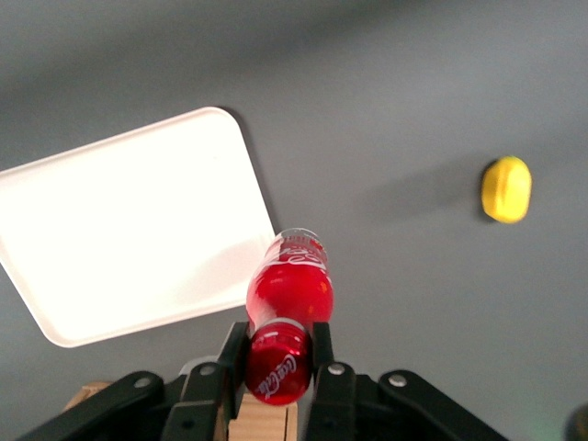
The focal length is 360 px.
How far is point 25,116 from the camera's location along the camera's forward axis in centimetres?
43.2

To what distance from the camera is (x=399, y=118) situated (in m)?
0.437

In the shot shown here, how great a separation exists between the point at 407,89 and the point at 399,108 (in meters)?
0.024

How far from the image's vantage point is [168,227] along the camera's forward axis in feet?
1.564

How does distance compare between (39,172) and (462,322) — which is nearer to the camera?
(39,172)

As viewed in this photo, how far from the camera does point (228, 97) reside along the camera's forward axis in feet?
1.404

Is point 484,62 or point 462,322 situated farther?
point 462,322

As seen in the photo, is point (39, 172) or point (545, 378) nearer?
point (39, 172)

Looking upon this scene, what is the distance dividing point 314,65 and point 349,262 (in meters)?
0.260

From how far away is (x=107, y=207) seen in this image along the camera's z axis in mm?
467

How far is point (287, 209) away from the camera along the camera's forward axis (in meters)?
0.472

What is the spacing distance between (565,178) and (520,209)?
3.91 inches

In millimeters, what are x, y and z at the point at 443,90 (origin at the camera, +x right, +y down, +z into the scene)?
(176, -159, 428)

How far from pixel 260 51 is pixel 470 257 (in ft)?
1.278

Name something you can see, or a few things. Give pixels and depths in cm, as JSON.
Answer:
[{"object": "coke bottle", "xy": [287, 303], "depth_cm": 17.4}]

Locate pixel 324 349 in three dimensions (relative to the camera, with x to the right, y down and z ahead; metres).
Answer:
(0.009, 0.045, 0.124)

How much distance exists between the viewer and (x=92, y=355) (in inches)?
21.30

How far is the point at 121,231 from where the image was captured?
47.8 cm
